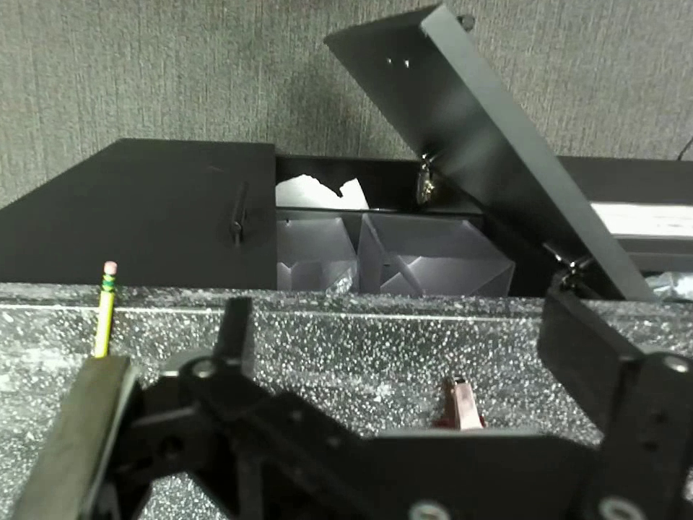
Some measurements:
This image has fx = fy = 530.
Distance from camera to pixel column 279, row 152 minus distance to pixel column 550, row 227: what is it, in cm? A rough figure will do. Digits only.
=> 71
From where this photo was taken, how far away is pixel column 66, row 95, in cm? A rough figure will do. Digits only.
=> 108
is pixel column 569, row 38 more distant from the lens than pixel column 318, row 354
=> Yes.
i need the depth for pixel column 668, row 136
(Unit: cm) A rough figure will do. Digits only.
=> 129
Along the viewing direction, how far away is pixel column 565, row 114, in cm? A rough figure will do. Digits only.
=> 124
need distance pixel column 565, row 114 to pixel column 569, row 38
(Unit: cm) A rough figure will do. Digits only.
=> 16
